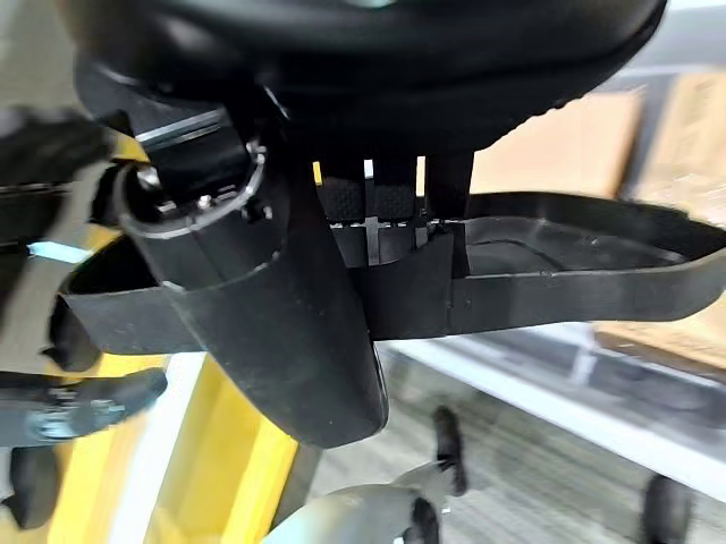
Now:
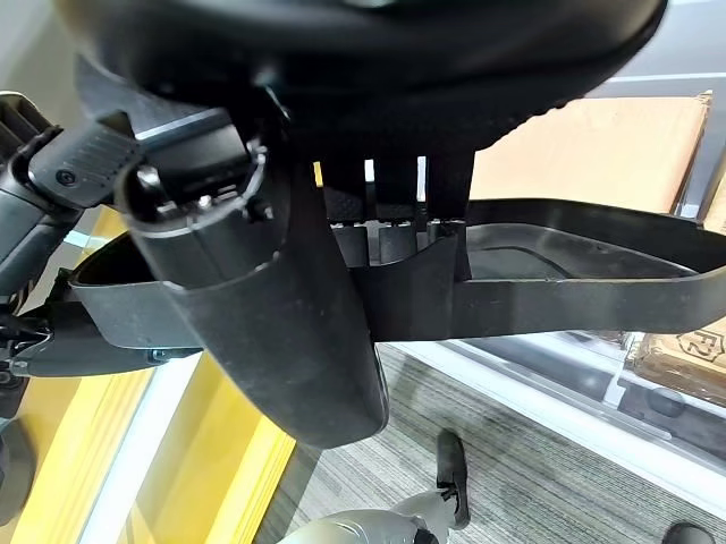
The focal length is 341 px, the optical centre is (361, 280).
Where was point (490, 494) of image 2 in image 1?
[484, 462]
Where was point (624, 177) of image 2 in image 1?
[572, 167]
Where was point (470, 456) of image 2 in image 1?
[463, 429]
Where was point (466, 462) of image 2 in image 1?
[461, 435]
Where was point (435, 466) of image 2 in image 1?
[433, 440]
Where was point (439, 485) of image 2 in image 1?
[438, 457]
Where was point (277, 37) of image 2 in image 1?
on the gripper
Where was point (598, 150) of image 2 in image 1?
[548, 142]
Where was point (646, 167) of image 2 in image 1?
[590, 157]
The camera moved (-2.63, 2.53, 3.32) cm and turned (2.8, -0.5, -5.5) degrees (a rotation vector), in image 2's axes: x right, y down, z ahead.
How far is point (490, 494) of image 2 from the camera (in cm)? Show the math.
Same point in image 1: (484, 462)
Lens distortion: small
Corrected for the turn = (484, 462) rotated by (-2.8, 0.5, 5.5) degrees = (472, 496)
Parallax in x = 472 - 490 = -18 px
Pixels from centre = 472 - 361 = 111 px
Depth = (focal length * move right - pixels from centre * move ahead) / parallax = (341 * (-2.63) - 111 * 3.32) / (-18) = (-896.83 - 368.52) / (-18) = -1265.35 / (-18) = 70.3 cm
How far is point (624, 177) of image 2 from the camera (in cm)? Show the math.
Same point in image 1: (572, 167)
Lens distortion: small
Corrected for the turn = (572, 167) rotated by (-2.8, 0.5, 5.5) degrees = (582, 205)
Parallax in x = 582 - 624 = -42 px
Pixels from centre = 582 - 361 = 221 px
Depth = (focal length * move right - pixels from centre * move ahead) / parallax = (341 * (-2.63) - 221 * 3.32) / (-42) = (-896.83 - 733.72) / (-42) = -1630.55 / (-42) = 38.8 cm
